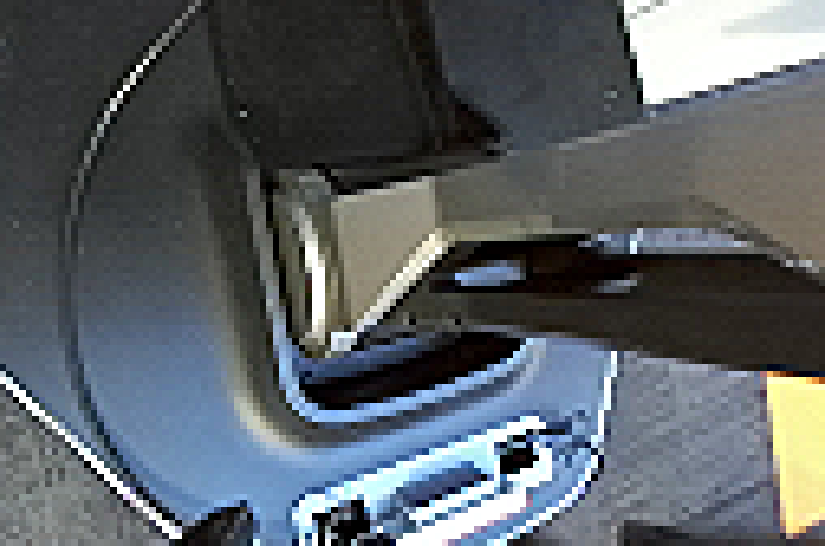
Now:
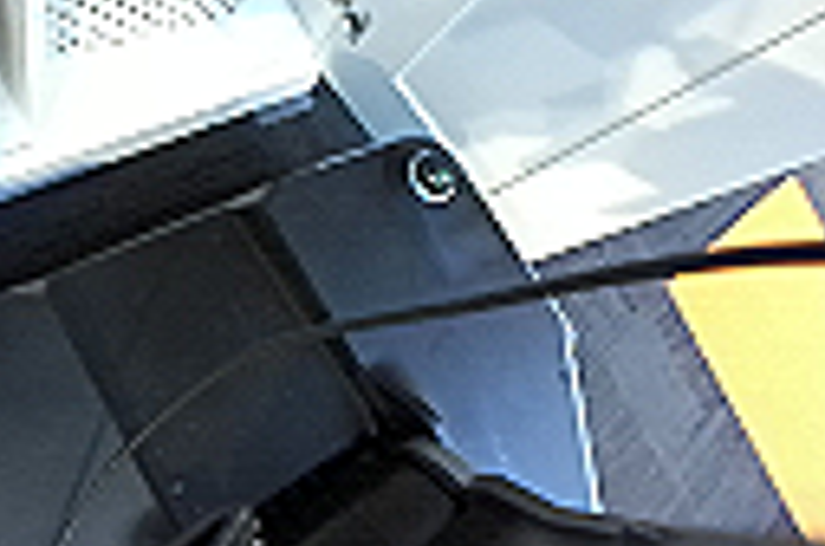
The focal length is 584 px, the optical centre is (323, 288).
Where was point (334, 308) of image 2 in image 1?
[439, 16]
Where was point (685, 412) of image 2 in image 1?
hidden
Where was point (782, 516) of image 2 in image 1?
[771, 483]
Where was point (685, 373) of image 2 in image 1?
hidden
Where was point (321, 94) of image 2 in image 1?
out of view
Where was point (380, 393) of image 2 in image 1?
[456, 112]
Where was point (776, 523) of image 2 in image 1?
[762, 485]
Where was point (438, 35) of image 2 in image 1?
out of view
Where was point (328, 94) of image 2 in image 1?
out of view
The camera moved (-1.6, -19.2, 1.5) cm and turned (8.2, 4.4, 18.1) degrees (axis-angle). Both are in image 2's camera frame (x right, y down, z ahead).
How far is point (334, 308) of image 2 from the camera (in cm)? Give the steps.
In image 1: (439, 16)
Lens distortion: small
Without the rotation = (439, 16) rotated by (-8.2, -4.4, -18.1) degrees = (317, 98)
Disparity in y = 98 − 308 = -210 px
Pixels from centre = 98 − 288 = -190 px
Depth = (focal length × move down − pixels from centre × move ahead) / disparity = (584 × (-19.2) − (-190) × 1.5) / (-210) = (-11212.8 − (-285)) / (-210) = -10927.8 / (-210) = 52.0 cm
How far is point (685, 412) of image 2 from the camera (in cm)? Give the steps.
In image 1: hidden, so can't triangulate
Depth by eye ≈ 111.1 cm
